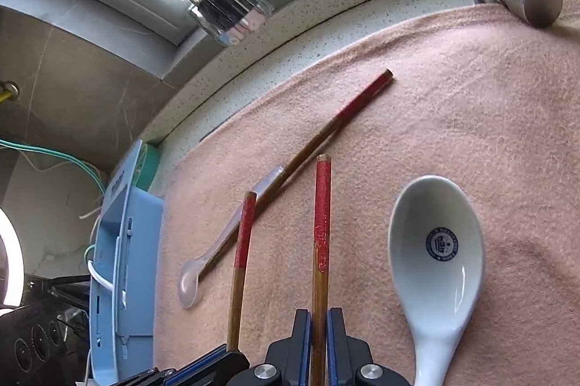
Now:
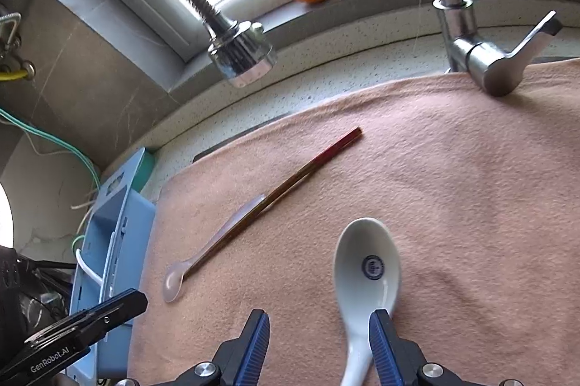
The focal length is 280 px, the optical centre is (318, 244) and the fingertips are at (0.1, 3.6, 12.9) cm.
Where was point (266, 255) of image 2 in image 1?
[294, 240]
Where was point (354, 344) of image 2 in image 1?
[423, 348]
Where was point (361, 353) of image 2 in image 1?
[435, 360]
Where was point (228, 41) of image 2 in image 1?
out of view
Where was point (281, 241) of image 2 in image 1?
[310, 221]
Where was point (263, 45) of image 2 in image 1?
out of view
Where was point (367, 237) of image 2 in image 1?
[432, 203]
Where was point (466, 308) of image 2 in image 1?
[562, 288]
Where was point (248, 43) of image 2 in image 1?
out of view
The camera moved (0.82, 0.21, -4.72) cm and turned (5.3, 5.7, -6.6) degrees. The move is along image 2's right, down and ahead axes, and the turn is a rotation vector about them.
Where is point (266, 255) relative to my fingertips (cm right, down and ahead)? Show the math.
In image 1: (294, 240)
Lens distortion: small
Without the rotation = (294, 240) rotated by (-5.3, -5.7, 6.6) degrees = (265, 262)
Parallax in y = 262 − 255 = 7 px, too small to triangulate
Estimated depth ≈ 21.7 cm
Right of the camera = (x − centre x) × depth / focal length = (266 − 318) × 21.7 / 280 = -4.0 cm
Down from the camera = (y − centre y) × depth / focal length = (255 − 244) × 21.7 / 280 = 0.9 cm
From the fingertips = (right, down, depth) − fingertips = (-4.0, 0.9, 21.7) − (0.1, 3.6, 12.9) = (-4.1, -2.7, 8.8) cm
Between the fingers? no
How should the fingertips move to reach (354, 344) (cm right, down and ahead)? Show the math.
In image 1: (423, 348)
Lens distortion: too large to triangulate
Estimated depth ≈ 15.5 cm
Right of the camera ≈ 2.1 cm
Down from the camera ≈ 5.8 cm
From the fingertips = (right, down, depth) − fingertips = (2.1, 5.8, 15.5) − (0.1, 3.6, 12.9) = (2.0, 2.2, 2.6) cm
Between the fingers? no
